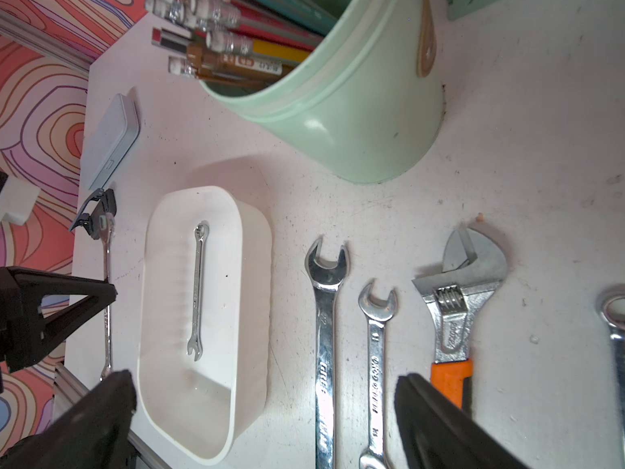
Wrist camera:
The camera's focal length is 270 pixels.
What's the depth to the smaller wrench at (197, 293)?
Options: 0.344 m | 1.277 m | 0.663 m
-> 0.344 m
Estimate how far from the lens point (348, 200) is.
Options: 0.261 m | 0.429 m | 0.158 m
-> 0.261 m
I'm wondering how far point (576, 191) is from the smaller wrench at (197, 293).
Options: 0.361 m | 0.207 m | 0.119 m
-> 0.361 m
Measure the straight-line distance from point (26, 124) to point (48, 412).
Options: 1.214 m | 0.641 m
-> 0.641 m
